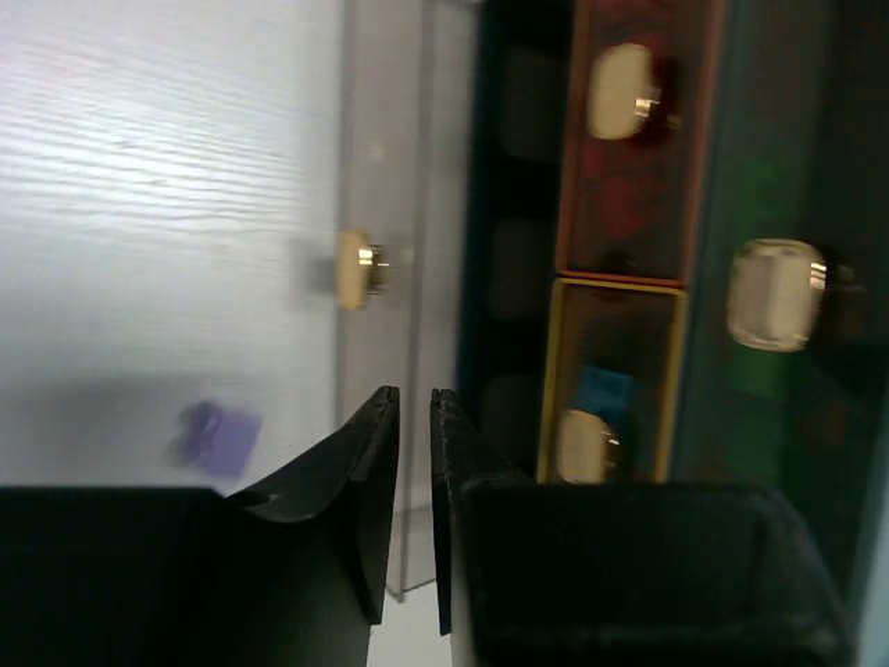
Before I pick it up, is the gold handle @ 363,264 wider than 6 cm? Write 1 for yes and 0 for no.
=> 0
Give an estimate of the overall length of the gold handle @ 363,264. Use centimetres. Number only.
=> 3.5
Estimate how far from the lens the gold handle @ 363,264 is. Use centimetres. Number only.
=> 25.4
